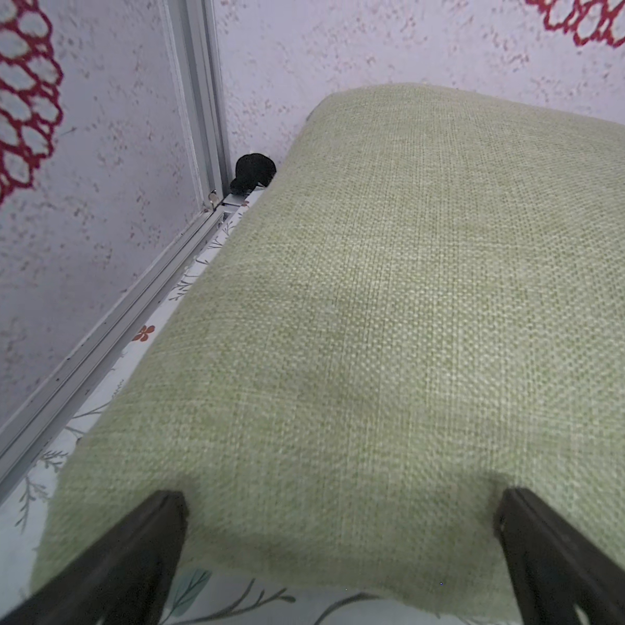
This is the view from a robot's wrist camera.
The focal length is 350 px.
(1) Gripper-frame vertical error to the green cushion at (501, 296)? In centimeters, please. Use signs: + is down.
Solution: -3.9
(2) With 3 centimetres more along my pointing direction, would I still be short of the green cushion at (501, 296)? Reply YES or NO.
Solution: YES
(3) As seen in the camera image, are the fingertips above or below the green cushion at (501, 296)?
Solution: below
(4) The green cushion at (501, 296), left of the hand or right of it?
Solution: right
